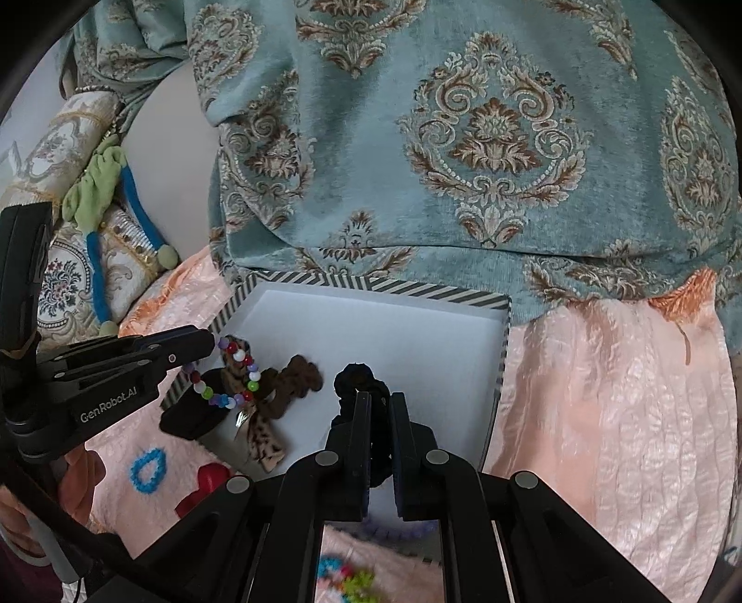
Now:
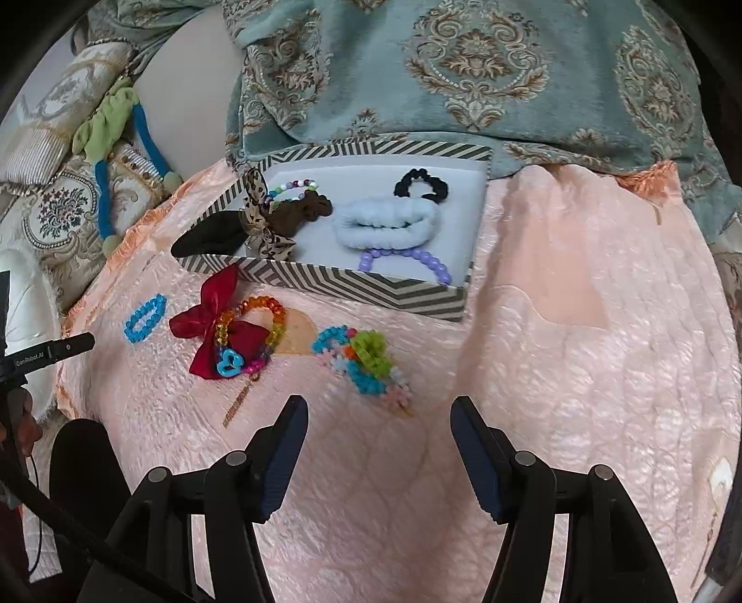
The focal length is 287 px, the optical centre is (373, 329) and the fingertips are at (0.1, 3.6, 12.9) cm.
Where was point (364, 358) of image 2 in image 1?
[355, 593]
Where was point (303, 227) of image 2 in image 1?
[290, 405]
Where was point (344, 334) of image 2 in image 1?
[338, 567]
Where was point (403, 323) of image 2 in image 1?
[393, 560]
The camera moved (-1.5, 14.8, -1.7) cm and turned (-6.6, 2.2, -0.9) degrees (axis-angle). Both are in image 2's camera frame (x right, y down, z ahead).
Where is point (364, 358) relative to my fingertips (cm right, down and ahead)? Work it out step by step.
In image 1: (355, 593)
Lens distortion: too large to triangulate
Estimated depth ≈ 16.2 cm
Right of the camera = (x − centre x) × depth ÷ focal length = (364 − 373) × 16.2 ÷ 287 = -0.5 cm
Down from the camera = (y − centre y) × depth ÷ focal length = (358 − 329) × 16.2 ÷ 287 = 1.6 cm
Offset = (right, down, depth) − fingertips = (-0.5, 1.6, 16.2) − (0.1, 3.6, 12.9) = (-0.6, -2.0, 3.3) cm
Between the fingers? no
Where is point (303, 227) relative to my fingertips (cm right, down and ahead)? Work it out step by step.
In image 1: (290, 405)
Lens distortion: too large to triangulate
Estimated depth ≈ 27.9 cm
Right of the camera ≈ -7.4 cm
Down from the camera ≈ -10.6 cm
Offset = (right, down, depth) − fingertips = (-7.4, -10.6, 27.9) − (0.1, 3.6, 12.9) = (-7.5, -14.2, 15.0) cm
Between the fingers? no
